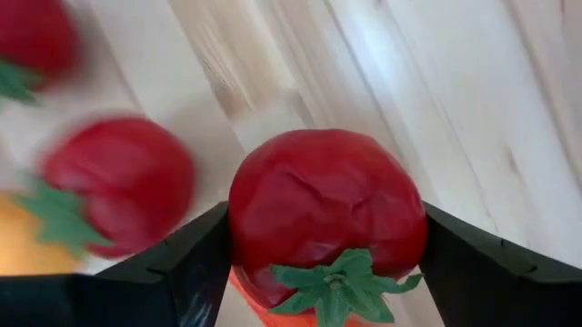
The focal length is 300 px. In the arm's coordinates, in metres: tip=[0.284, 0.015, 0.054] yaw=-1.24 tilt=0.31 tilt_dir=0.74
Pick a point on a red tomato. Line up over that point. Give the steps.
Red tomato: pixel (328, 213)
Spot straight below the gripper: (324, 216)
Gap right in the picture ≈ 0.003 m
Gap up in the picture ≈ 0.008 m
Picture right, in the arm's axes = (cos(yaw), sin(yaw)) = (cos(-1.24), sin(-1.24)) = (0.325, -0.946)
Picture up, in the arm's axes = (-sin(yaw), cos(yaw)) = (0.946, 0.325)
Move = gap right · picture right + gap up · picture up = 0.003 · (0.325, -0.946) + 0.008 · (0.946, 0.325) = (0.009, 0.000) m
Goal = tip + move = (0.284, 0.015) + (0.009, 0.000) = (0.293, 0.015) m
Distance to move = √(0.009² + 0.000²) = 0.009 m
Lined up before the move (within 0.02 m)? 0.009 < 0.02, so yes
